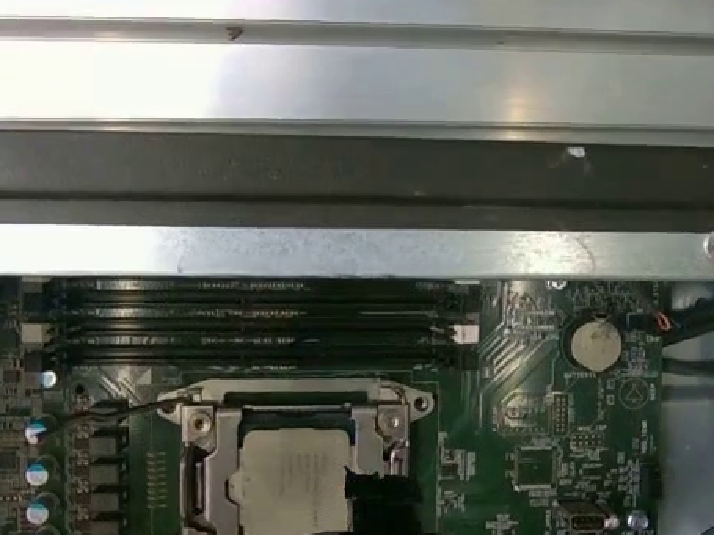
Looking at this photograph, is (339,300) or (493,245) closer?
(493,245)

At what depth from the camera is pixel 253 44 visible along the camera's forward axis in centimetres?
25.5

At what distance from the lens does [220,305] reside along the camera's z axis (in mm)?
229

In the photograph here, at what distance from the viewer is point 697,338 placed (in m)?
0.268

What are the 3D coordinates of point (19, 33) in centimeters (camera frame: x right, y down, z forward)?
(-13.4, -9.3, 24.1)

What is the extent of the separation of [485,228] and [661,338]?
199mm

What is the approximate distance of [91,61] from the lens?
0.246 m

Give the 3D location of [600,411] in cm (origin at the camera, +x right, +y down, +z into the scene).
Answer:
(9.6, 5.7, 24.7)

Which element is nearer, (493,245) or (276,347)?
(493,245)

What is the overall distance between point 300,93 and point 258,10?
3.8 cm

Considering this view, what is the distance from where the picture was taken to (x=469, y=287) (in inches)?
8.77

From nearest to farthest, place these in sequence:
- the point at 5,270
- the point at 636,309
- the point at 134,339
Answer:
the point at 5,270 → the point at 134,339 → the point at 636,309

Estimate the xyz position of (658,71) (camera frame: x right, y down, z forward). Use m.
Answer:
(0.129, -0.084, 0.266)

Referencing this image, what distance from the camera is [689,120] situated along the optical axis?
26.7cm

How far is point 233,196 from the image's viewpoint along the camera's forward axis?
81 millimetres

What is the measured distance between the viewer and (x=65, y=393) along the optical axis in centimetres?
22.6

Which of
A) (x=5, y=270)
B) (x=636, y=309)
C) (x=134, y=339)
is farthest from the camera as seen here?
(x=636, y=309)

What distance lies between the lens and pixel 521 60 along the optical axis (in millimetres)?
262

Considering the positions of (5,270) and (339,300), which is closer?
(5,270)

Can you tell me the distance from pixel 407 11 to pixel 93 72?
5.14 inches

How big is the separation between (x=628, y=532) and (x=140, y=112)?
0.850ft

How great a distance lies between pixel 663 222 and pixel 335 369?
0.528 feet
